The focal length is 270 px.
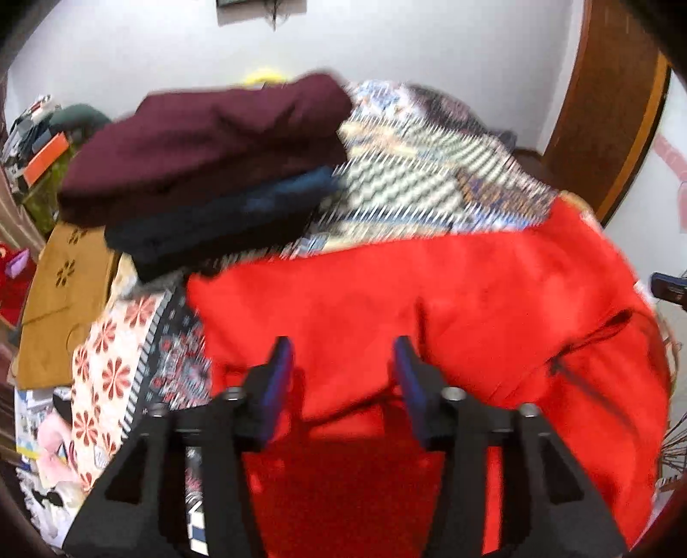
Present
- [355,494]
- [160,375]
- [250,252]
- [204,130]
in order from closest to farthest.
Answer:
[355,494]
[204,130]
[160,375]
[250,252]

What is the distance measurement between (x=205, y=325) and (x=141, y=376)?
103 mm

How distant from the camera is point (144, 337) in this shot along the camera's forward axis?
0.640ft

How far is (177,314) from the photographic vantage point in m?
0.220

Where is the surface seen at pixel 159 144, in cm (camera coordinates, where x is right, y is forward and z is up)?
(-14.2, 14.7, 10.3)

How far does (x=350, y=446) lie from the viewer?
149 mm

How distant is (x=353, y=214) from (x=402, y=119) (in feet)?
1.249

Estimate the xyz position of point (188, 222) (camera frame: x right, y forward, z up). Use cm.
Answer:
(-13.6, 20.0, 4.9)

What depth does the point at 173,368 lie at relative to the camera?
0.188 m

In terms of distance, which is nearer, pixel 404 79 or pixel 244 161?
pixel 244 161

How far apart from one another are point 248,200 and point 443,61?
1.580 meters

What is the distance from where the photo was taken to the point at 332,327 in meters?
0.178

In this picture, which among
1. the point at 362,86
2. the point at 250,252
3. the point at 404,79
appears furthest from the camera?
the point at 404,79

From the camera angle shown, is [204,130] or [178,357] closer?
[204,130]

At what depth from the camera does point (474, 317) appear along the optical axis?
0.182 meters

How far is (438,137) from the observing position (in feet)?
1.670

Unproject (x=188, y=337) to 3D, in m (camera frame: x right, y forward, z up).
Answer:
(-0.142, 0.210, -0.054)

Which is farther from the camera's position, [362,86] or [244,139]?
[362,86]

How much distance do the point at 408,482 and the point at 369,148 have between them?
1.323ft

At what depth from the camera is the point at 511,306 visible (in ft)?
0.611

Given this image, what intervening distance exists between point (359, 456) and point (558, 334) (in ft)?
0.619

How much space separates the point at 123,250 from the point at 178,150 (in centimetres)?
12.2

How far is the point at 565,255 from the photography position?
0.752 ft
